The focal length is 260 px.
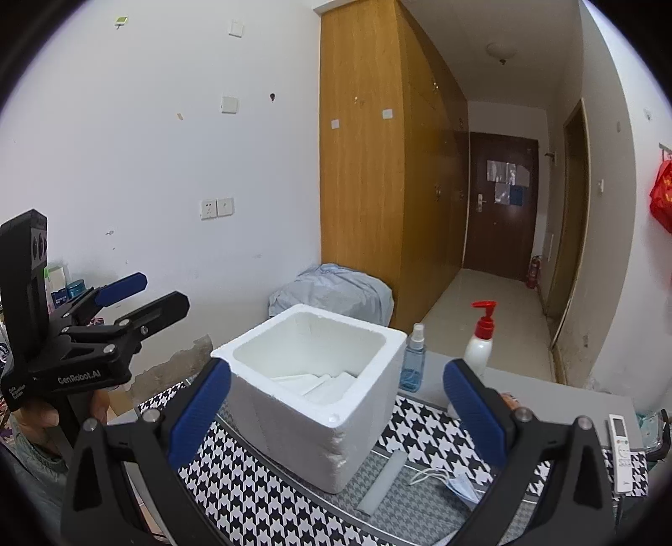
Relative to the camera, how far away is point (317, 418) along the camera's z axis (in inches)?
7.60

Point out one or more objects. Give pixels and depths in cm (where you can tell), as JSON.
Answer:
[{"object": "pale flat strip", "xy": [384, 483], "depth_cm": 25.1}, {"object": "tabletop", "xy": [559, 395]}, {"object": "houndstooth mat", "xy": [235, 483], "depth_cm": 24.9}]

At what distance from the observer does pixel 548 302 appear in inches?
79.62

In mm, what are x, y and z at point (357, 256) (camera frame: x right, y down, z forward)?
(135, -183, 1621)

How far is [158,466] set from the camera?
42 millimetres

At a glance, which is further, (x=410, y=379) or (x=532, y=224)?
(x=532, y=224)

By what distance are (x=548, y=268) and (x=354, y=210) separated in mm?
2489

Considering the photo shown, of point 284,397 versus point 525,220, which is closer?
point 284,397

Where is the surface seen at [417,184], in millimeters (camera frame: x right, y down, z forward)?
(496, -620, 1440)

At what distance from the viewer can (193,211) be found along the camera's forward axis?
0.99 m

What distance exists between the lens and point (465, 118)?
260.9 centimetres

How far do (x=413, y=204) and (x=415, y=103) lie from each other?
670 mm

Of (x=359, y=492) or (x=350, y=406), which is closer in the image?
(x=350, y=406)

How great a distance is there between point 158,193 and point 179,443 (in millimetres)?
1125

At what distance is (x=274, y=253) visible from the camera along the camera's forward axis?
1.44 metres

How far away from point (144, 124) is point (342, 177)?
46.07 inches

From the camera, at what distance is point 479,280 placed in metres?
3.05

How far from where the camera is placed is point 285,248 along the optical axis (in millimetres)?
1503
